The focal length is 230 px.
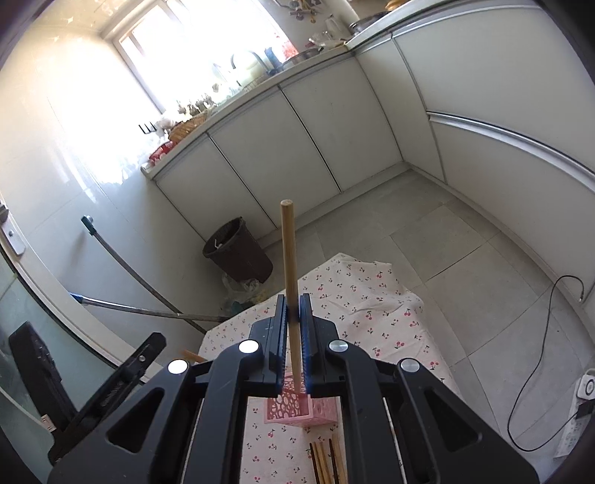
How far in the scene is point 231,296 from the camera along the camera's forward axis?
1.080 metres

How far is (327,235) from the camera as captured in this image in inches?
45.18

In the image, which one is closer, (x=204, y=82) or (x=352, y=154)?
(x=352, y=154)

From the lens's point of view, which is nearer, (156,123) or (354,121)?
(354,121)

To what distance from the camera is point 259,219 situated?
4.053 feet

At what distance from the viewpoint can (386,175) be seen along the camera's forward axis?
1157 millimetres

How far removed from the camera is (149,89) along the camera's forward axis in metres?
1.226

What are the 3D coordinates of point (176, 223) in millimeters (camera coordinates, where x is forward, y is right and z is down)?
(1104, -618, -118)

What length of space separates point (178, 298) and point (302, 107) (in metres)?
1.020

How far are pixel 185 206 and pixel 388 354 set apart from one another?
3.854 ft

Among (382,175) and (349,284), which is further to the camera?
(382,175)

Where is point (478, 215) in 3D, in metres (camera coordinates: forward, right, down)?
(0.682, 0.729, -0.122)

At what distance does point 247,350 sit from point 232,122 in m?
1.093

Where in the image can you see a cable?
(534, 371)

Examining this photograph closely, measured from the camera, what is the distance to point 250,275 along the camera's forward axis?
109.0 cm

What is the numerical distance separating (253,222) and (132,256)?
2.211 ft

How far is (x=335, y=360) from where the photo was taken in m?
0.072

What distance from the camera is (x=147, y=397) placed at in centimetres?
4.8
